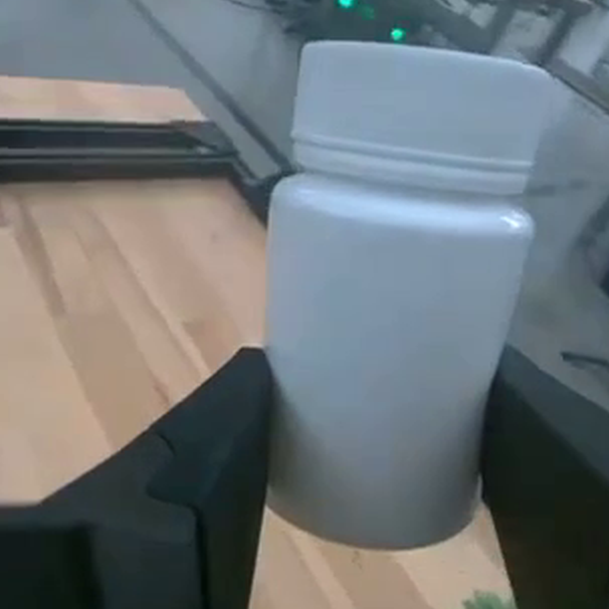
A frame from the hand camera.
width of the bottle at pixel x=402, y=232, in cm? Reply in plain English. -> Measured across, the bottle at pixel x=402, y=232 comes to 3.5 cm.
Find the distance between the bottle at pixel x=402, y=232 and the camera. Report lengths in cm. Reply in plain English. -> From the viewpoint of this photo, the bottle at pixel x=402, y=232 is 8.2 cm away.
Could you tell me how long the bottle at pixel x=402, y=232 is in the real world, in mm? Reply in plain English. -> The true length of the bottle at pixel x=402, y=232, not its pixel size, is 70 mm.
